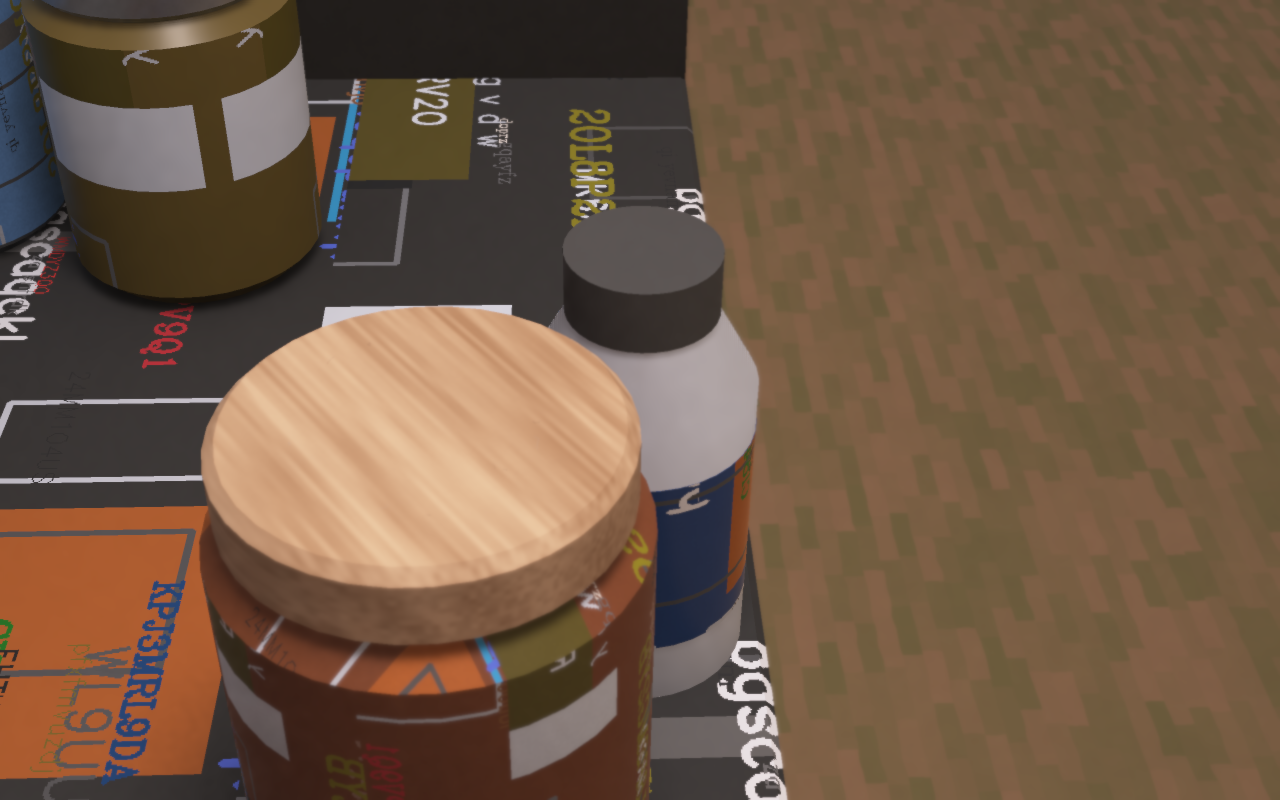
Give the depth of the jar @ 432,565 relative to the camera. Tell me briefly. 22.4 cm or so.
What's the range from the camera to the surface at 282,778? Tell me briefly. Maybe 25.5 cm.
Please estimate how far the jar @ 432,565 lies from the surface at 570,427. Tell me briefly. Somewhere around 3.5 cm.
How far does the camera sit from the surface at 1001,122? Answer in a sentence. I'd say 213.6 cm.
From this vantage point, how far off is the surface at 570,427? Tell me briefly. About 24.8 cm.
Looking at this photo, what's the depth of the surface at 275,740? Answer in a sentence. Its depth is about 25.0 cm.
How far apart are the surface at 1001,122 and the surface at 282,778 in real space, point to point? Tell me briefly. 199.4 cm or so.
